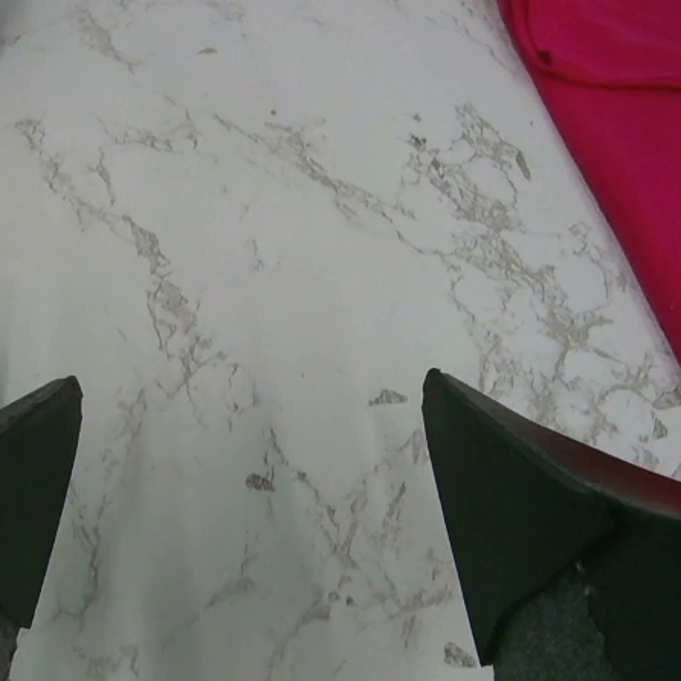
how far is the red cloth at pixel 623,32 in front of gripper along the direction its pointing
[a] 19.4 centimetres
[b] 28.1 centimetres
b

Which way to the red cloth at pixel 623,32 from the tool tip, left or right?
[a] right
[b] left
a

